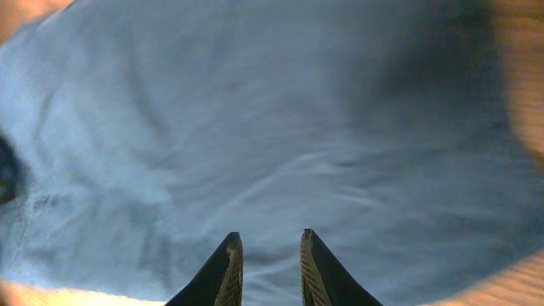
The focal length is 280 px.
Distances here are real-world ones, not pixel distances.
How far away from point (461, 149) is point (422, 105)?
0.115ft

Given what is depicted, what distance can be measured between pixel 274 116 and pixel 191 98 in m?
0.071

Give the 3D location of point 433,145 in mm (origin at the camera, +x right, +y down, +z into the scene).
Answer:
(103, -4, 172)

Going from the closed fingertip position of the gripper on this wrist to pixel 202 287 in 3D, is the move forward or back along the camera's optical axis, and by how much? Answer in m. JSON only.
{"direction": "back", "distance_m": 0.034}

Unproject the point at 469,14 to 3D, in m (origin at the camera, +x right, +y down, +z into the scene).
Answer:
(0.114, -0.078, 0.156)

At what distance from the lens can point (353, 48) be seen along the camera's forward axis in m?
0.178

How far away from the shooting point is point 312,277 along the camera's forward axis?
68 mm

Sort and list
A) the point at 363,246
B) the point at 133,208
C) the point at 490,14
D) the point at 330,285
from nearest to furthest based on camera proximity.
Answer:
the point at 330,285, the point at 490,14, the point at 363,246, the point at 133,208

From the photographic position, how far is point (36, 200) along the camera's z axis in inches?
11.99

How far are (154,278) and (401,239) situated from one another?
227mm

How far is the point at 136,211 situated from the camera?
10.23 inches

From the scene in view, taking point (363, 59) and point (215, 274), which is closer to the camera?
point (215, 274)

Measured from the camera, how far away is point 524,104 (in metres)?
0.155

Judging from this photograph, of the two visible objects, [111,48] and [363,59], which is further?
[111,48]

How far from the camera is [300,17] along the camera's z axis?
0.607ft

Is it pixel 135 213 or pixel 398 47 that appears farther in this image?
pixel 135 213

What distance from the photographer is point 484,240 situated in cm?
17.2

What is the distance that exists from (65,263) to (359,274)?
12.23 inches

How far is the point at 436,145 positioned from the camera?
17.2 centimetres

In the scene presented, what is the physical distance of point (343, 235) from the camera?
201 mm

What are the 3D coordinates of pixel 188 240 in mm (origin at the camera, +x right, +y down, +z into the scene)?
(-73, 80, 246)

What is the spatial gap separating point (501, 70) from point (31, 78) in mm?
394

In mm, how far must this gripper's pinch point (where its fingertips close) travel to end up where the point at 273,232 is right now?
127

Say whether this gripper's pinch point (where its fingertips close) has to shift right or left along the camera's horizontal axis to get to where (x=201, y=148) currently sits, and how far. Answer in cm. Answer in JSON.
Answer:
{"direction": "left", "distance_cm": 5.6}

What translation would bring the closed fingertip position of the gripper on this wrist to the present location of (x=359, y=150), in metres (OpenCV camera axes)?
(0.061, -0.035, 0.093)

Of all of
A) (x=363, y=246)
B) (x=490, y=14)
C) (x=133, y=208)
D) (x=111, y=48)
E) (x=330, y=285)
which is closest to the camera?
(x=330, y=285)

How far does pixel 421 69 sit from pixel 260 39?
107mm
